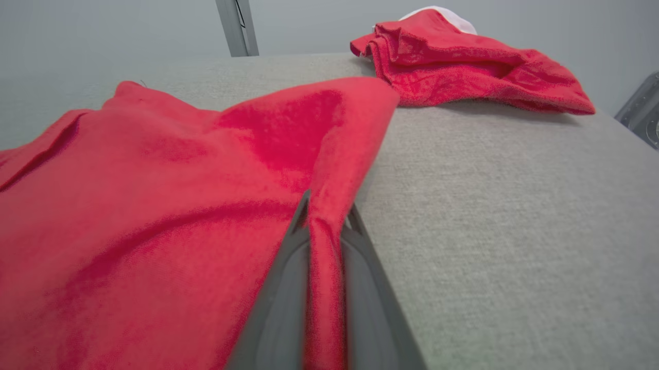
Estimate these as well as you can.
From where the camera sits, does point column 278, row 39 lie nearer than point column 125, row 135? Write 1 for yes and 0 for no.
0
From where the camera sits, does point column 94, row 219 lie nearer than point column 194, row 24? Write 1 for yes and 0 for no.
1
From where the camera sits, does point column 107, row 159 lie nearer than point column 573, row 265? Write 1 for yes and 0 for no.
0
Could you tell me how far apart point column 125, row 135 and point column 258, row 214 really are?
3.8 inches
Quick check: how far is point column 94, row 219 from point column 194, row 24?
22.6 inches
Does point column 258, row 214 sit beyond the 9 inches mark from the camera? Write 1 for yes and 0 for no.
0
